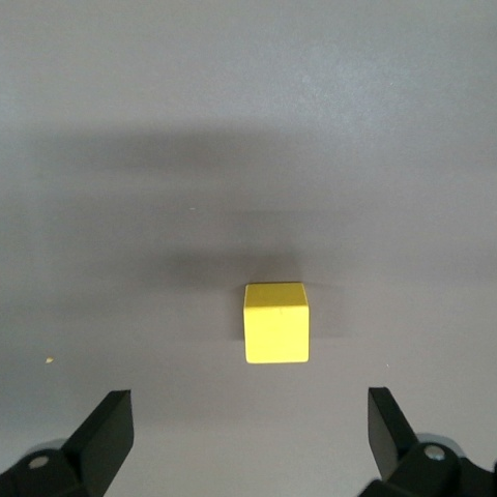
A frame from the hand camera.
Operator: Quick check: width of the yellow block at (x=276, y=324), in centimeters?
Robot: 5.1 centimeters.
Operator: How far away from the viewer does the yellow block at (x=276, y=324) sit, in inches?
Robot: 12.1 inches.
